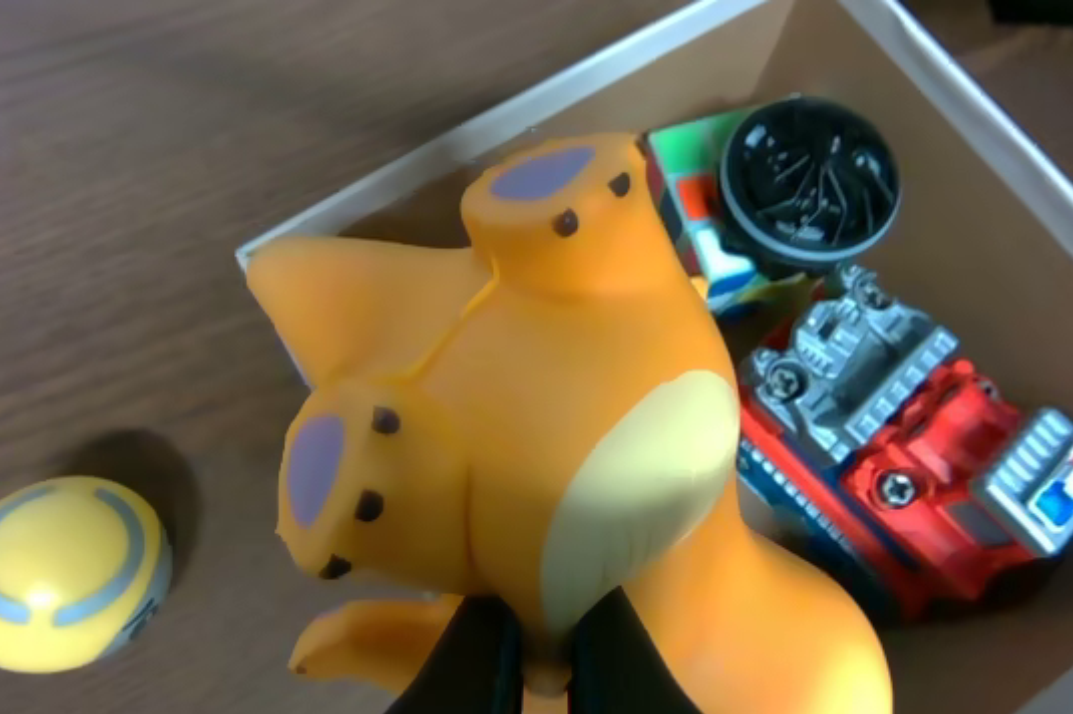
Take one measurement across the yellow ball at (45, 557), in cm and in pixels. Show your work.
Physical span ≈ 5.6 cm
Opposite edges: (14, 494), (98, 661)
Apparent span = √((98 - 14)² + (661 - 494)²) = 187 px
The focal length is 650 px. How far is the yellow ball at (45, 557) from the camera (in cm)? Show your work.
Distance = focal length × physical span / apparent span = 650 × 5.6 / 187 = 19.5 cm
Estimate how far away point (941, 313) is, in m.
0.214
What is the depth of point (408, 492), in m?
0.075
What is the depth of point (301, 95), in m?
0.291
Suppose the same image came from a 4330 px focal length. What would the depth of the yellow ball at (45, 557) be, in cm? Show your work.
Distance = focal length × physical span / apparent span = 4330 × 5.6 / 187 = 129.7 cm
